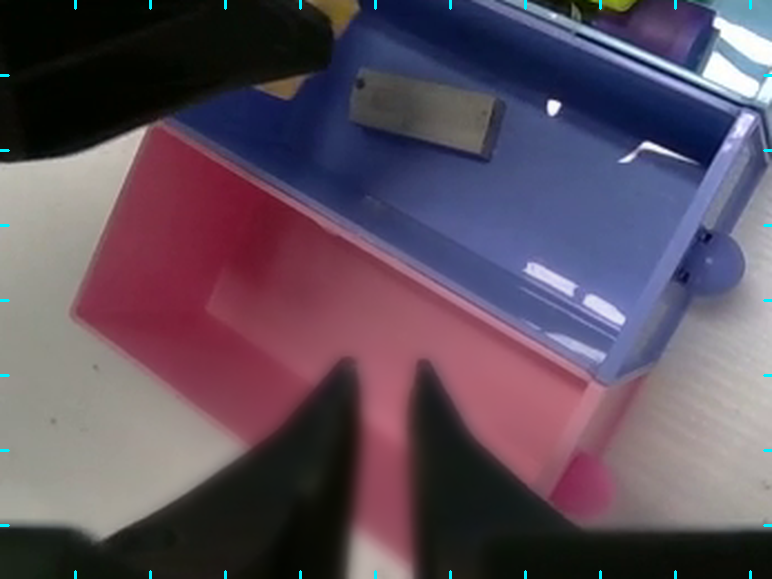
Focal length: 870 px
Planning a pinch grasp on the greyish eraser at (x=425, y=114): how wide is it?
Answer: 0.8 inches
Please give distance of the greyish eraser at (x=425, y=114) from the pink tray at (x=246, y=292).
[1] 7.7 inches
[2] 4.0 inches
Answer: [2]
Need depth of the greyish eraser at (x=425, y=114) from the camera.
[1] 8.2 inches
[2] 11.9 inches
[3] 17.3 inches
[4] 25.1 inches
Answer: [2]
